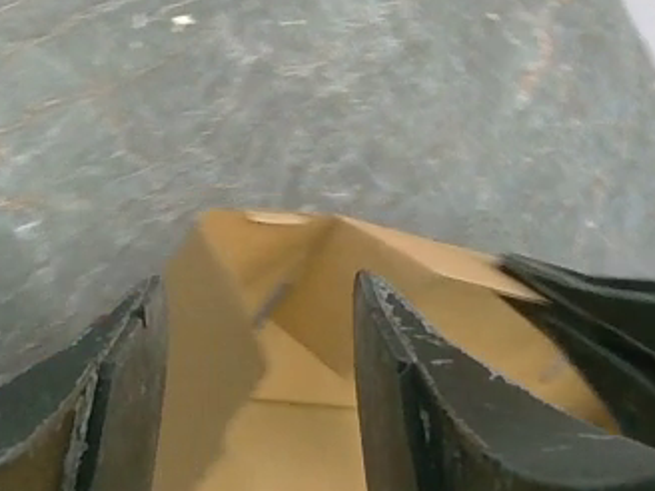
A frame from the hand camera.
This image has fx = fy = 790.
Q: Give me the depth of pixel <176, 92>.
A: 12.9 inches
Q: Which is at less depth: pixel <56, 124> or pixel <426, 352>?
A: pixel <426, 352>
Q: What's the depth to pixel <118, 26>?
A: 12.5 inches
Q: I'd like to know the distance between pixel <176, 92> and pixel <118, 26>.
A: 1.4 inches
Q: From where this photo was taken, how far away is pixel <88, 304>?
A: 10.6 inches
Q: Distance of pixel <42, 336> from the lens?
A: 10.1 inches
Q: What depth does the camera see pixel <108, 132> at?
A: 11.7 inches
